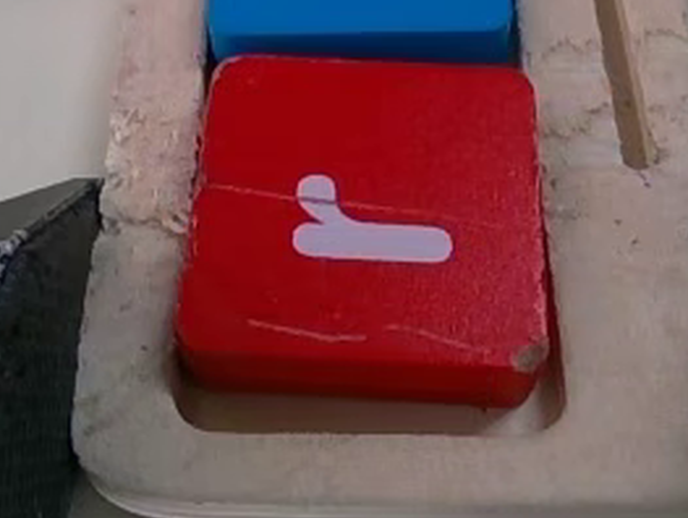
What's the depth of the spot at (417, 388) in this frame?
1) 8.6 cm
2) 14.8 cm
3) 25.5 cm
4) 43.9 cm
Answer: 1
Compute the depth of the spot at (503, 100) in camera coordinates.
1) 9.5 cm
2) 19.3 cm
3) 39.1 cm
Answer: 1
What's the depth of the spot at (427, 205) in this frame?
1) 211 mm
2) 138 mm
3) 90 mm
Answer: 3
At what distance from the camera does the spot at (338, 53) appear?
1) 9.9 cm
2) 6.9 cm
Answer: 1
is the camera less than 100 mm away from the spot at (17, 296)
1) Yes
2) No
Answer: 1
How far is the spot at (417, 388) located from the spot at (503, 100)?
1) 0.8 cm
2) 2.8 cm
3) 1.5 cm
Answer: 2
